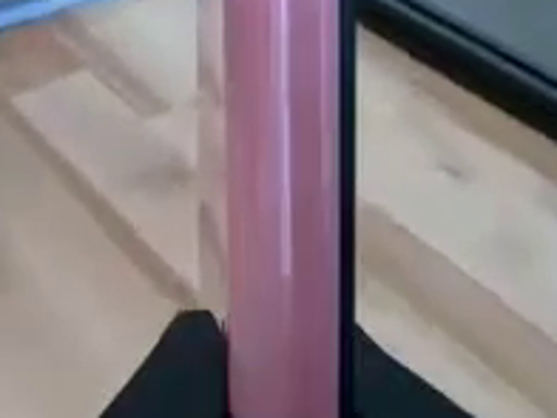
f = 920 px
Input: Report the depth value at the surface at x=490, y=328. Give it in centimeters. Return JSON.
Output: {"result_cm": 33.8}
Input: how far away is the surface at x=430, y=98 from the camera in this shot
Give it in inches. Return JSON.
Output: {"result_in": 17.8}
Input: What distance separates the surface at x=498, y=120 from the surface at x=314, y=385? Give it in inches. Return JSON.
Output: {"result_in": 14.9}
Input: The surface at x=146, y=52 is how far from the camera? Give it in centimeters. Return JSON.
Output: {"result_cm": 46.3}
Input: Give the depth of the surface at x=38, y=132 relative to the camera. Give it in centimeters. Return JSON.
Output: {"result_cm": 40.4}
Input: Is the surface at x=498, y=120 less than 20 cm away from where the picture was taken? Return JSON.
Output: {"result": false}
